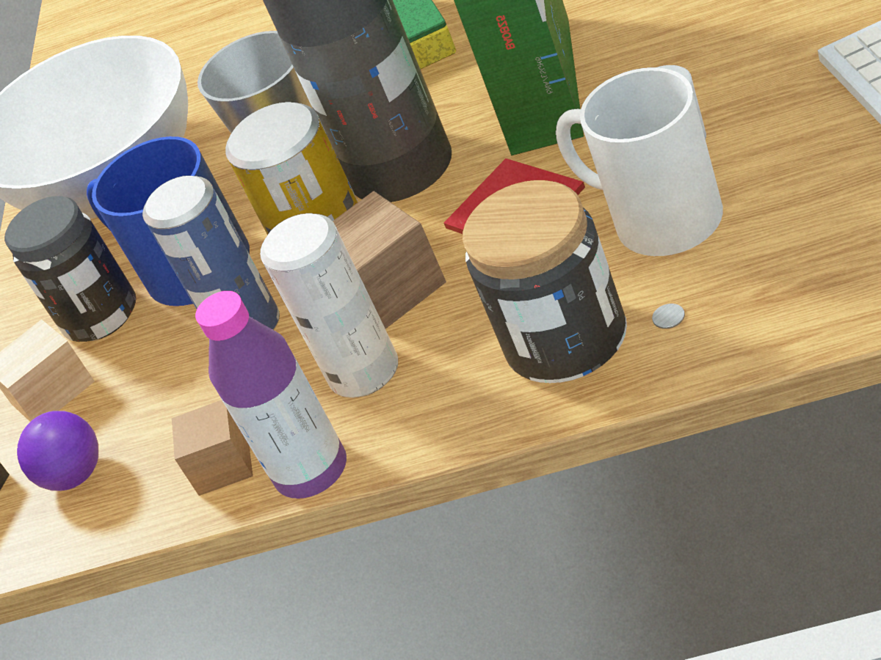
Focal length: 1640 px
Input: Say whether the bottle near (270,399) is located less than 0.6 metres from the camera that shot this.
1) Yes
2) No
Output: 2
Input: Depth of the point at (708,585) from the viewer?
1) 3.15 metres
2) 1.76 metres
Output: 2
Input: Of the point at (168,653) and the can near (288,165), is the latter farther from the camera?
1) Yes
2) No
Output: 2
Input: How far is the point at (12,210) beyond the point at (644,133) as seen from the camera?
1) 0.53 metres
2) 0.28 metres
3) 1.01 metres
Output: 2
